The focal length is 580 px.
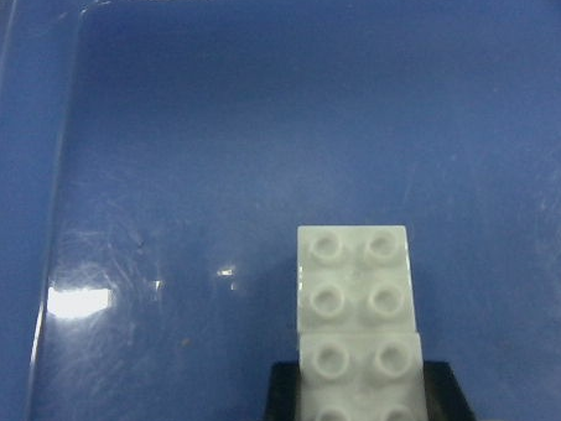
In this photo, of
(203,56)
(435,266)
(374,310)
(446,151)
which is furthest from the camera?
(203,56)

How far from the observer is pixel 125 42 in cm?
23.4

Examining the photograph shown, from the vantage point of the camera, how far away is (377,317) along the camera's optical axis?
0.524 ft

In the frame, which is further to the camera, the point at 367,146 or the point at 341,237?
the point at 367,146

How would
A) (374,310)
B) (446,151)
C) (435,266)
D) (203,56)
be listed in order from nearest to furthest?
(374,310) → (435,266) → (446,151) → (203,56)

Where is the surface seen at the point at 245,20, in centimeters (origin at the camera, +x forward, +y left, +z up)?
(23.9, 1.4, 7.9)

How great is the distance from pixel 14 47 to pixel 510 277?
182mm

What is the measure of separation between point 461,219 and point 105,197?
0.12 m

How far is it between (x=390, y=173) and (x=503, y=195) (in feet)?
0.13

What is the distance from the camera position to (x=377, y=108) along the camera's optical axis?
0.709 ft

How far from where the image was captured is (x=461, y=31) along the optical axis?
234 millimetres

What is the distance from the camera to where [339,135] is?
0.691ft

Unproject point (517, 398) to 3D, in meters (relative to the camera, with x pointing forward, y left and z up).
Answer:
(0.166, -0.069, -0.055)

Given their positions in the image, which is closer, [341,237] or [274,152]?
[341,237]

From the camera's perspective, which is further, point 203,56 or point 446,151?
point 203,56

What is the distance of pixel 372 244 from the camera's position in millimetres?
168

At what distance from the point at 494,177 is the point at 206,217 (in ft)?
0.34

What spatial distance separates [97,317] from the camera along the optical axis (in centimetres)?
18.0

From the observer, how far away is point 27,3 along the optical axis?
21.2 centimetres

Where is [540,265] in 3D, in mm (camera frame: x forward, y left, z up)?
(184, -85, -18)

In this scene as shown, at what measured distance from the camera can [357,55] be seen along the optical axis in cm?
22.9

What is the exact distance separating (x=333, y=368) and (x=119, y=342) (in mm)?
67

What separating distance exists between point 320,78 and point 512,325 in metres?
0.11
